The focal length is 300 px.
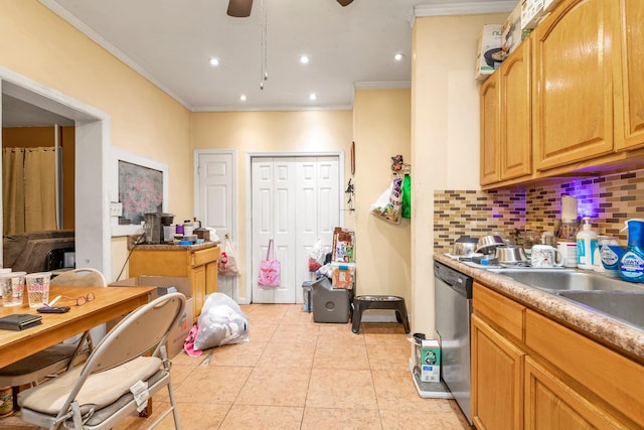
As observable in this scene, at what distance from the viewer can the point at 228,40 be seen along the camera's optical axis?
2598mm

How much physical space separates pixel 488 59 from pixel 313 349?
2.60 meters

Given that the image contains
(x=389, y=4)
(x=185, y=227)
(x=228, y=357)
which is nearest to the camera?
(x=389, y=4)

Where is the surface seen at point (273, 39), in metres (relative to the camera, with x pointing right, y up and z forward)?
(-0.42, 1.49, 2.59)

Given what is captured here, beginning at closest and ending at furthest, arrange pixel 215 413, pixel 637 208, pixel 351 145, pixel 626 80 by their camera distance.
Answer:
1. pixel 626 80
2. pixel 637 208
3. pixel 215 413
4. pixel 351 145

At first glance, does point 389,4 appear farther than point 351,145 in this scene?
No

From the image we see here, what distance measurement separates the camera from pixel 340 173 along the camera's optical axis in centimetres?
407

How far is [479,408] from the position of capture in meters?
1.53

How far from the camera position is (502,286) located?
4.20 feet

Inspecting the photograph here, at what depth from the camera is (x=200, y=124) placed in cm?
417

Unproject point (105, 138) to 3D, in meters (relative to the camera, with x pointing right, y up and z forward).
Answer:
(-1.85, 0.65, 2.61)

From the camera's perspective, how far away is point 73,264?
2.91m

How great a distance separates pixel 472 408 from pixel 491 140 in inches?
62.6

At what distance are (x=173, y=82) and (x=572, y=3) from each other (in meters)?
3.47

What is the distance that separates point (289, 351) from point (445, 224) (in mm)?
1696

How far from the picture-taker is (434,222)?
2.22 meters

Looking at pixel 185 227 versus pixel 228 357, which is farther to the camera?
pixel 185 227

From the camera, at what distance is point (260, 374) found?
2.30m

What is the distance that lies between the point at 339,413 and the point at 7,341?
63.5 inches

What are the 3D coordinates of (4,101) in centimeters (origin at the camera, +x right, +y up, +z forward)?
(-292, 104, 280)

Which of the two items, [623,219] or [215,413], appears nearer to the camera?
[623,219]

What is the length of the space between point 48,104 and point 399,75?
120 inches

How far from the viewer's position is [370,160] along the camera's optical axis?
3406mm
